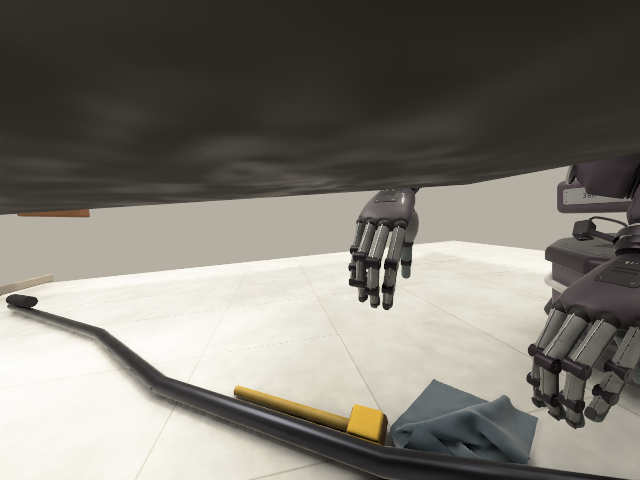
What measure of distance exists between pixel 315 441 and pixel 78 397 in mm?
583

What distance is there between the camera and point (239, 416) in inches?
18.07

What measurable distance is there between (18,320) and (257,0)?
1859 millimetres

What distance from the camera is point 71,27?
0.090 ft

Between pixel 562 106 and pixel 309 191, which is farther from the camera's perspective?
pixel 309 191

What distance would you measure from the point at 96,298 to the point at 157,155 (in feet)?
6.28

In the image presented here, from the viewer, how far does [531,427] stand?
0.42 metres

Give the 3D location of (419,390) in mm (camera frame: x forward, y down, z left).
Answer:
(524, 307, -203)

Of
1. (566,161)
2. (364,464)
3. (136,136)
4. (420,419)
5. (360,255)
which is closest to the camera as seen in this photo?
(136,136)

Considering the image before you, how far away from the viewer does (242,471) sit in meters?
0.38

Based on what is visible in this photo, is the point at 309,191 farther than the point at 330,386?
No

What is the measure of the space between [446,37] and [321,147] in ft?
0.17

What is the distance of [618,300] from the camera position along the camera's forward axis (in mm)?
242

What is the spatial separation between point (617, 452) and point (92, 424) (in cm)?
88.1

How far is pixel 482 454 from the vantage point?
0.38 m

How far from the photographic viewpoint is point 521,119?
71 millimetres

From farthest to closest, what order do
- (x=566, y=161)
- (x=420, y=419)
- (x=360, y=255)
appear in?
(x=420, y=419) > (x=360, y=255) > (x=566, y=161)

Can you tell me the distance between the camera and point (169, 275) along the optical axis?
6.663 feet

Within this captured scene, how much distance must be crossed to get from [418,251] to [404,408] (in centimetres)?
189.6

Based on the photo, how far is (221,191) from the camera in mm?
175

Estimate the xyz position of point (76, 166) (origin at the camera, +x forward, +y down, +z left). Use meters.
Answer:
(0.083, -0.024, 0.079)

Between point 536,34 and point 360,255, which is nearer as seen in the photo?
point 536,34

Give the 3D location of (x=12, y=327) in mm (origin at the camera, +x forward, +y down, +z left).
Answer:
(1102, 375, 1319)
